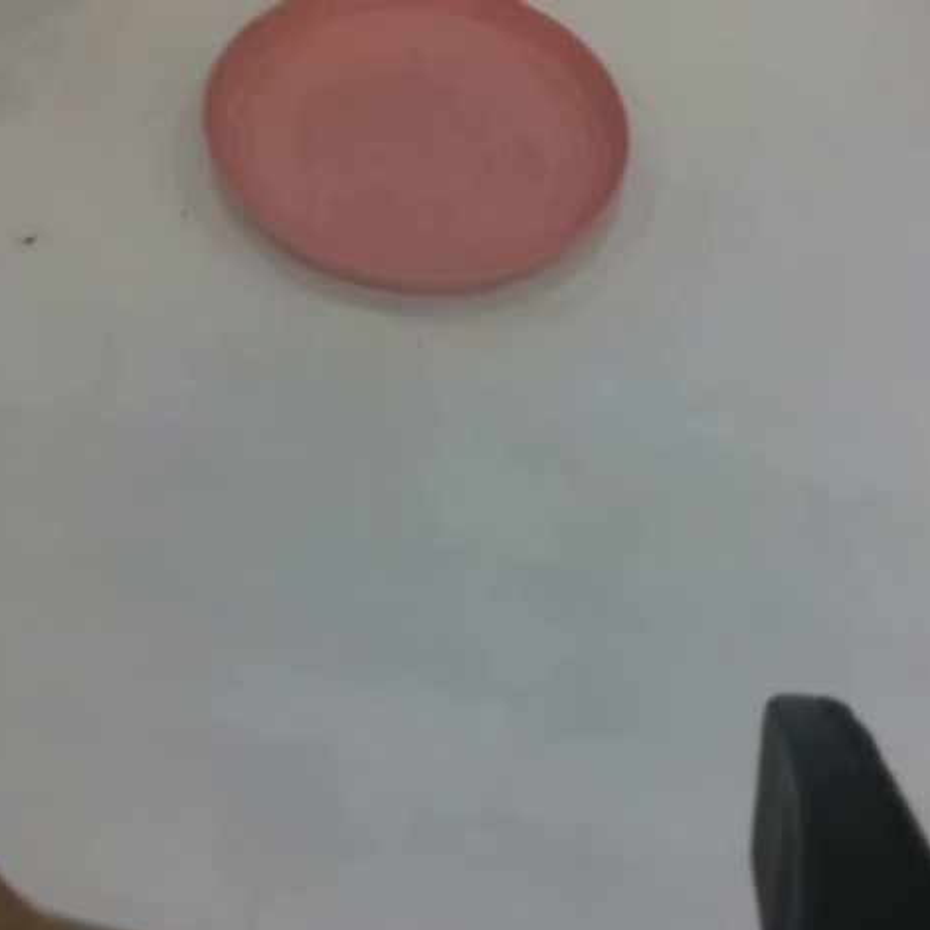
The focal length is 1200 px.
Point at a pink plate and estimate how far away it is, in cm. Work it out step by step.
Pixel: (414, 143)
Edge pixels: (210, 145), (626, 145)
Size in the image = 626 - 210 = 416 px
Actual size: about 20.2 cm
Depth = focal length * actual size / size in the image = 1200 * 20.2 / 416 = 58.3 cm
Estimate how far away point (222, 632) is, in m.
0.456
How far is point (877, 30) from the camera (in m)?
0.674
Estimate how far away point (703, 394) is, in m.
0.534
